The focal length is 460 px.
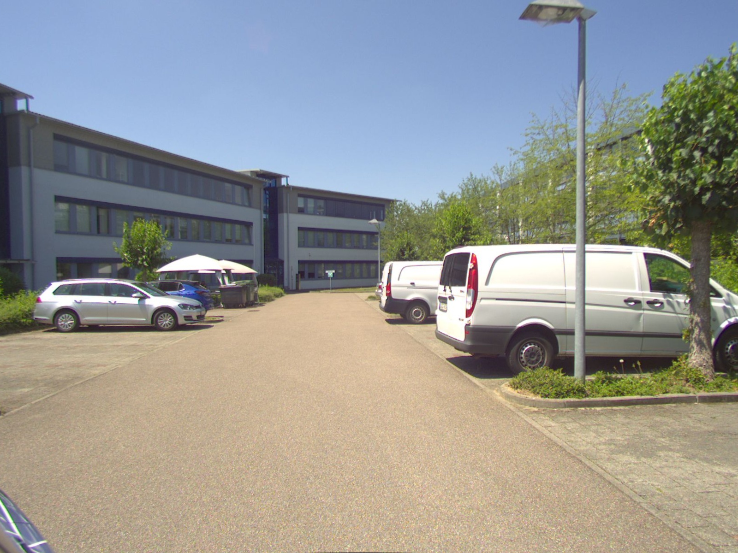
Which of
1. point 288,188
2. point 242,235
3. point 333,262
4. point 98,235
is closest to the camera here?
point 98,235

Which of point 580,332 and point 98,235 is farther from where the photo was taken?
point 98,235

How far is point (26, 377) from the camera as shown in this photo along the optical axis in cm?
712

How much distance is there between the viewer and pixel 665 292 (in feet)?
21.8

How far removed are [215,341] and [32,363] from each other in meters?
3.69

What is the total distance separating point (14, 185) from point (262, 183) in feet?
64.9

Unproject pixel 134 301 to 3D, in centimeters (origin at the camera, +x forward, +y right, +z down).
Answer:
(1290, -661, 68)

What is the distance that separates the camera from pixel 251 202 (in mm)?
40180

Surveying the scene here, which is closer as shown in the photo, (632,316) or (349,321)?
(632,316)

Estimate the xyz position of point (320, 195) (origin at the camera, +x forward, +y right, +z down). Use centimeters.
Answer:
(4691, -490, -808)

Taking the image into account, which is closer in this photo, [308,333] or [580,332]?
[580,332]

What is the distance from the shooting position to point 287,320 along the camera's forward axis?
1650 cm

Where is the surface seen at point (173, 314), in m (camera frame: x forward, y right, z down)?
(13.07, -5.56, 1.07)

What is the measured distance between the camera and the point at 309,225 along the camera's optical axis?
46.1 m

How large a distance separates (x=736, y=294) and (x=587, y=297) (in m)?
2.43

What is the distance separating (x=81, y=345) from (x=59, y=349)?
2.04 ft

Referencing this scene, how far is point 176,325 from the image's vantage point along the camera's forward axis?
1310 centimetres

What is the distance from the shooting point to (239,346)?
10.2 meters

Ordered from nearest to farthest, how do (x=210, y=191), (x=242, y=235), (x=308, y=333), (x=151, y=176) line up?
(x=308, y=333)
(x=151, y=176)
(x=210, y=191)
(x=242, y=235)

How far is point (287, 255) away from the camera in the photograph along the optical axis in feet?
145

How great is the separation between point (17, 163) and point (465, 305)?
84.0 ft

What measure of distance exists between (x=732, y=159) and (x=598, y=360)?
3.84m

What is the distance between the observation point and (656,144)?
5949 mm
